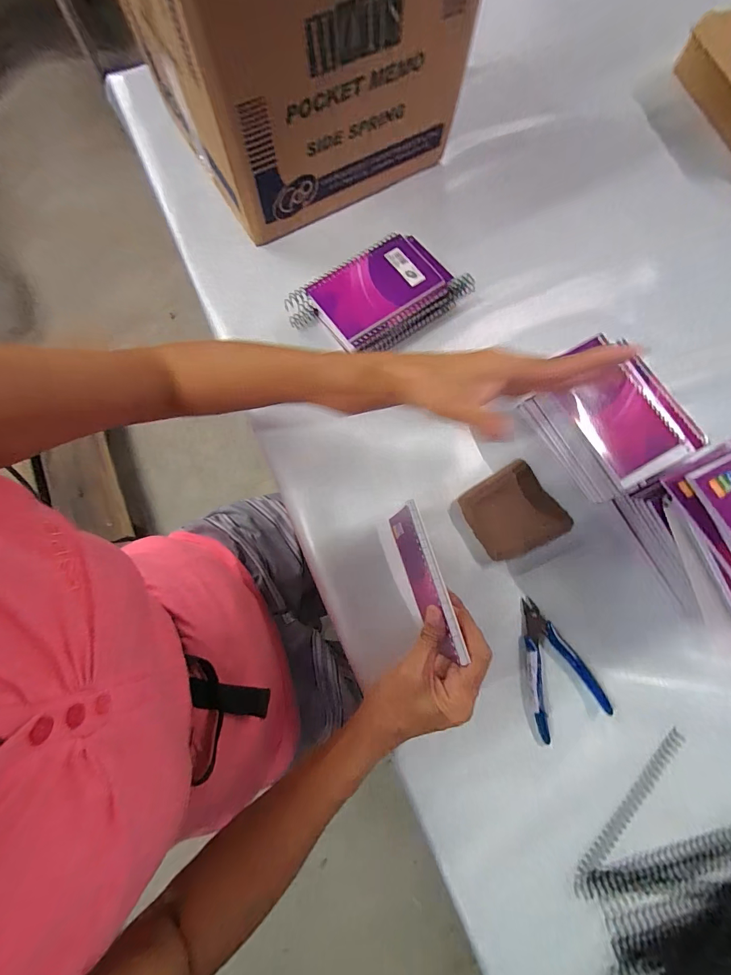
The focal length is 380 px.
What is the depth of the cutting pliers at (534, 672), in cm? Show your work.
Opposite edges: (523, 598), (550, 744)
Actual span across the line of sight ~ 14.4 cm
Span in pixels = sqrt((550 - 523)**2 + (744 - 598)**2) = 148 px
Distance from the camera = focal length * actual span / span in pixels = 380 * 14.4 / 148 = 37.0 cm
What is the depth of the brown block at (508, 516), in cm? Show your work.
Opposite edges: (475, 538), (547, 492)
Actual span across the line of sight ~ 8.9 cm
Span in pixels = sqrt((547 - 475)**2 + (538 - 492)**2) = 85 px
Distance from the camera = focal length * actual span / span in pixels = 380 * 8.9 / 85 = 39.8 cm
